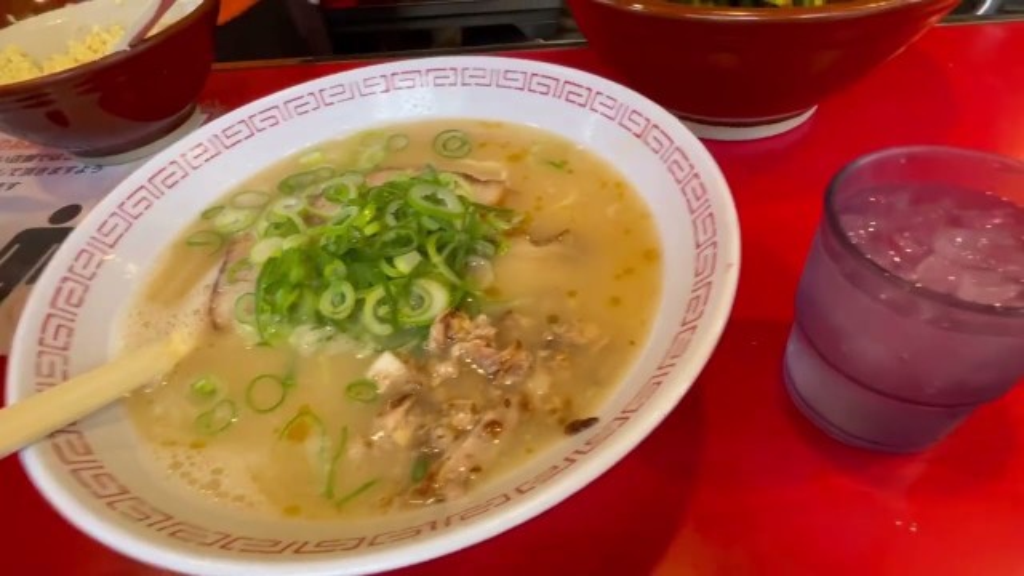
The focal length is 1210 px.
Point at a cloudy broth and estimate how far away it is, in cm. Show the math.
Location: (447, 375)
Opposite edges: (149, 442), (653, 231)
Apparent span = √((653 − 149)² + (442 − 231)²) = 546 px
True span ≈ 15.5 cm
Distance from the camera = focal length × true span ÷ apparent span = 1210 × 15.5 ÷ 546 = 34.3 cm
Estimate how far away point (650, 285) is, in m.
0.35
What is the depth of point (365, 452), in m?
0.32
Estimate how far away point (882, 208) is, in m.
0.32
